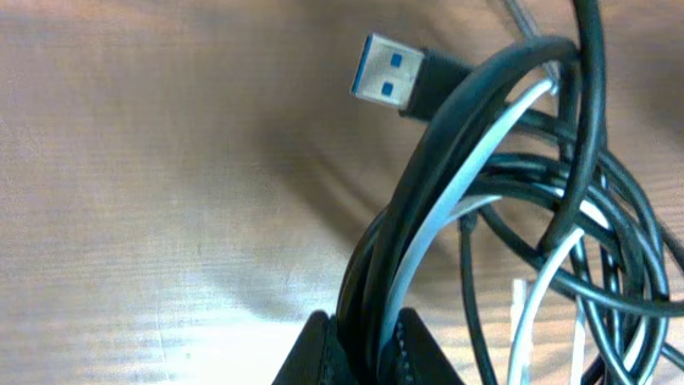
Q1. So how far away from us is the spot at x=281, y=337 in this picture? I need it in centimetres.
A1. 19.7

Q2. Where along the depth axis is the spot at x=31, y=17, counting from the camera? I need it in centimetres.
A2. 19.0

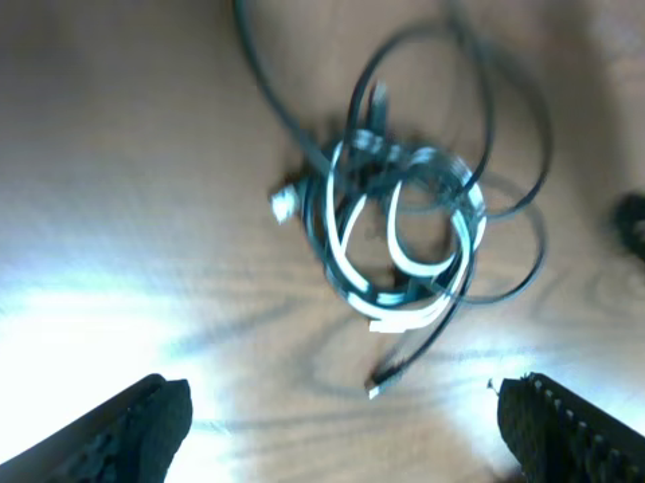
Q3. So how far away from us is the spot at x=468, y=430 in this picture? I need it in centimetres.
A3. 35.4

Q4. Where along the depth axis is the spot at x=307, y=74, counting from the camera? I need it in centimetres.
A4. 23.3

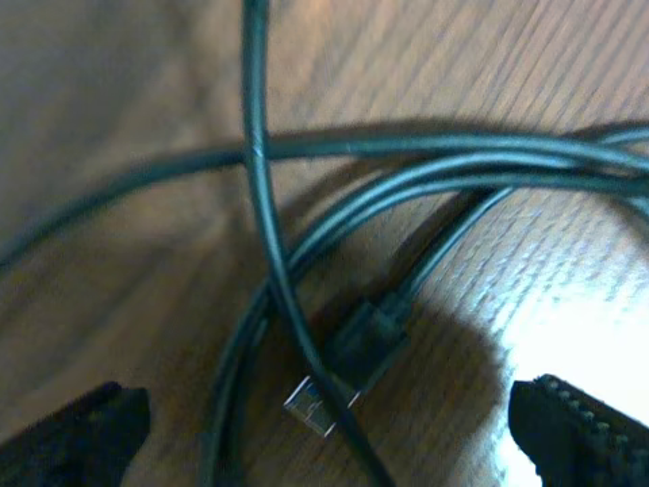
Q5. So how far away from us is the spot at x=184, y=317 in this picture? I need it in centimetres.
A5. 10.2

Q6. Where along the depth axis is the spot at x=283, y=464, counting from the camera? I need it in centimetres.
A6. 10.1

